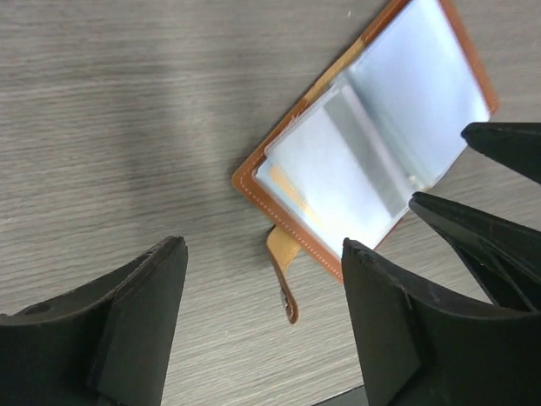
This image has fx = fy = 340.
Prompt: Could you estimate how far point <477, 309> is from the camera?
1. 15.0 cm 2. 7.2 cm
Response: 2

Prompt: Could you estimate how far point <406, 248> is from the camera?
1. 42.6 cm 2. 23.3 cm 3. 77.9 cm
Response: 2

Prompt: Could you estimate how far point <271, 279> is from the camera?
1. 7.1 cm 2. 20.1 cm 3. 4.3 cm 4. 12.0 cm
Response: 2

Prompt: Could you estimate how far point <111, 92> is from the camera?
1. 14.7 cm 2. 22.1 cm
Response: 1

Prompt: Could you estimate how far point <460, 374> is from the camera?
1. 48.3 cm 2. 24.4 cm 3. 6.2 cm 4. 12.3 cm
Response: 3

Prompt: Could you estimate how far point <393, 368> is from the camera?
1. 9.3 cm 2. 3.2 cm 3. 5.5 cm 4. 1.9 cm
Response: 1

